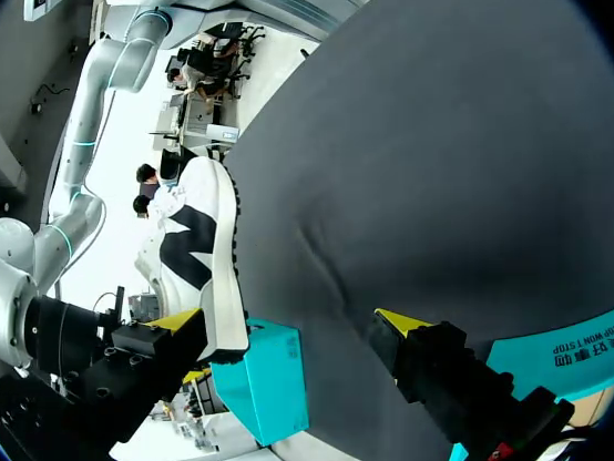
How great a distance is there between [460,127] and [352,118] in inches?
8.10

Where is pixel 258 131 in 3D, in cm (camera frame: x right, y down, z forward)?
(-15.1, -31.8, 69.2)

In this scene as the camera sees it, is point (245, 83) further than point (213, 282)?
Yes

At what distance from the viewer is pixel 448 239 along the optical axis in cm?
26.5

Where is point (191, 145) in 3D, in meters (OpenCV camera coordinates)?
(-1.623, -1.202, 2.867)

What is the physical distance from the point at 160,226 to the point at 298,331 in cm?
39.7

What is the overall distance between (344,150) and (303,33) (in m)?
0.692

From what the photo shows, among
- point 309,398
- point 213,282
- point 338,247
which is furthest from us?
point 309,398

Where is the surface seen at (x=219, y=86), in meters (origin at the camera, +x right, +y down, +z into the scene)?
(-1.301, -2.212, 2.929)

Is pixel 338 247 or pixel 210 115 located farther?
pixel 210 115

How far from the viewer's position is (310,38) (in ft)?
2.377

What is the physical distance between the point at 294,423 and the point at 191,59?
11.562ft

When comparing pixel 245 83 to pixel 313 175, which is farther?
pixel 245 83

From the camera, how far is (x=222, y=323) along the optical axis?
21.2 centimetres

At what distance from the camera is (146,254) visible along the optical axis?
0.715ft

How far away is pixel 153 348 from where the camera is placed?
5.8 centimetres

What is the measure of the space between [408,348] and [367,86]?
0.424m

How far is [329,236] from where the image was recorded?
0.442 metres

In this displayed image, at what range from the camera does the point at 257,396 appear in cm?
40.6

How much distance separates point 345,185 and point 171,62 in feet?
14.901

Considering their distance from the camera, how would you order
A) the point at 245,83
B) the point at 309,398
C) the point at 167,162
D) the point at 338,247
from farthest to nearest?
the point at 245,83
the point at 167,162
the point at 309,398
the point at 338,247

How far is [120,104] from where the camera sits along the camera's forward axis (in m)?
2.464

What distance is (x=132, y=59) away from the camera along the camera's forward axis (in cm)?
30.5
